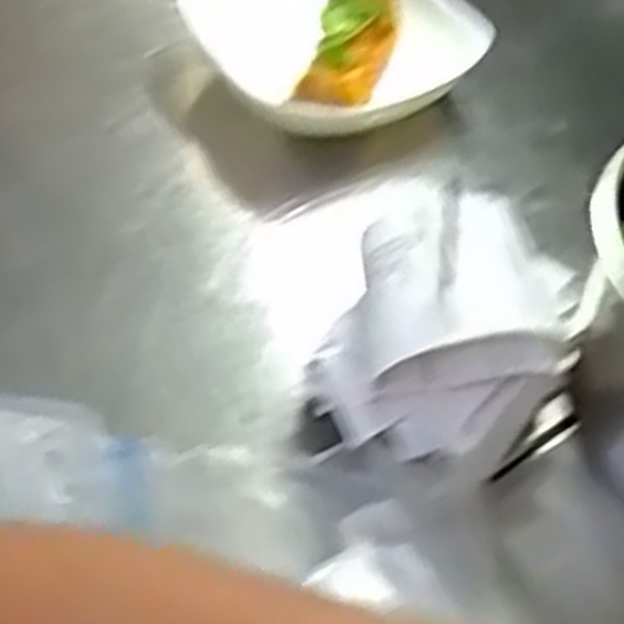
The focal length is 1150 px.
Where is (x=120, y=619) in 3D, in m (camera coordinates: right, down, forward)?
(-0.040, 0.064, 0.242)

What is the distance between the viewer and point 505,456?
0.526 metres

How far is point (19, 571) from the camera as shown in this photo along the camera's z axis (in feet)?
0.816

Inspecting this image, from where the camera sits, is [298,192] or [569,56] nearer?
[298,192]

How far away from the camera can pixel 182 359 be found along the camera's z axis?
1.837ft

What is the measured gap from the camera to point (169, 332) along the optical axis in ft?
1.860

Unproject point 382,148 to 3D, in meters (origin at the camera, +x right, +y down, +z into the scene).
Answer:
(0.041, -0.093, 0.659)

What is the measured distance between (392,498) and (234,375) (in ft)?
0.442

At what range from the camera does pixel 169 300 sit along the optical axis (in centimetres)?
57.8

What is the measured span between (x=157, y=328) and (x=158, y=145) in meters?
0.141

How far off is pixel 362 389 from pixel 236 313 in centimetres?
11.2

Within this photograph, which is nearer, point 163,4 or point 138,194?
point 138,194

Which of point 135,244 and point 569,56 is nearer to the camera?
point 135,244

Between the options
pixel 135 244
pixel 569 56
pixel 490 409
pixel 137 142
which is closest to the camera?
pixel 490 409

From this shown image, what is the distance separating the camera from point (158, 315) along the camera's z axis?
1.878ft

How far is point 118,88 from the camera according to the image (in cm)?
71.3

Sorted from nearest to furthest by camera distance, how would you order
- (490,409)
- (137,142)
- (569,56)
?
(490,409), (137,142), (569,56)

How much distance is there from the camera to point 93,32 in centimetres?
73.3

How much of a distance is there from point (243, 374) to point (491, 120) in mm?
238

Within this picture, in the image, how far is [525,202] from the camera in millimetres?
644

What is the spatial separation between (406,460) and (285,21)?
0.360 m

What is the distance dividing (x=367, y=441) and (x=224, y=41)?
0.338 metres

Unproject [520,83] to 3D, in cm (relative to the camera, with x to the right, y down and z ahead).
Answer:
(12.9, -14.2, 70.9)
